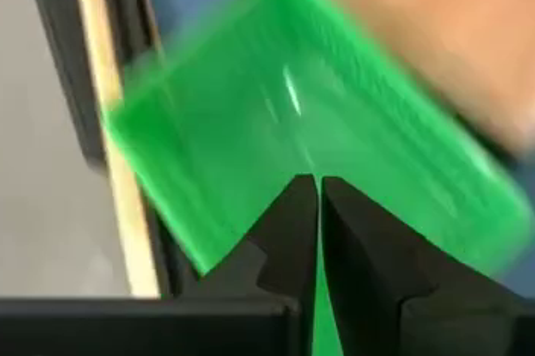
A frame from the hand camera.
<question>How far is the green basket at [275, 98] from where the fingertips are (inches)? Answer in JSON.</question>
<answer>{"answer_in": 6}</answer>
